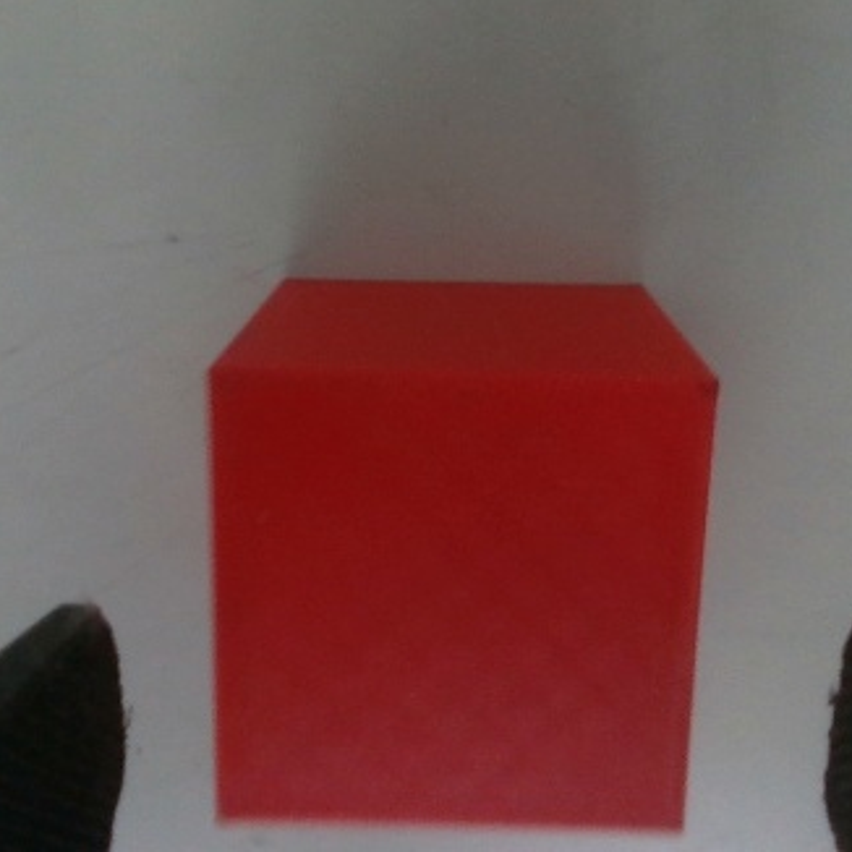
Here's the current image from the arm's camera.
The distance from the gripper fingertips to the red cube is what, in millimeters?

Around 20 mm, I'd say.

